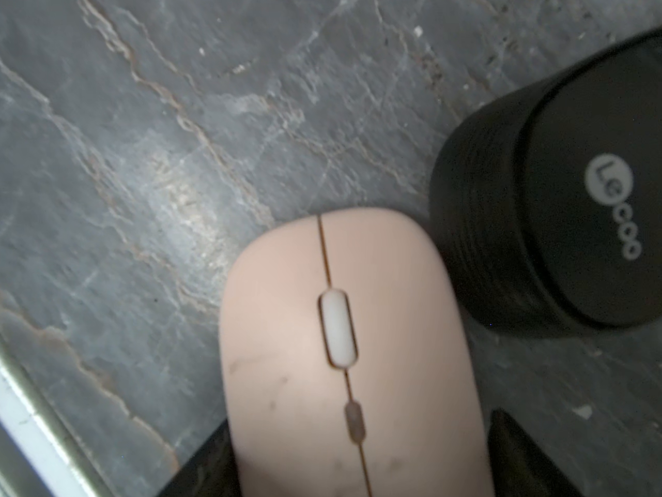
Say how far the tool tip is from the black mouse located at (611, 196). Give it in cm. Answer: 7.7 cm
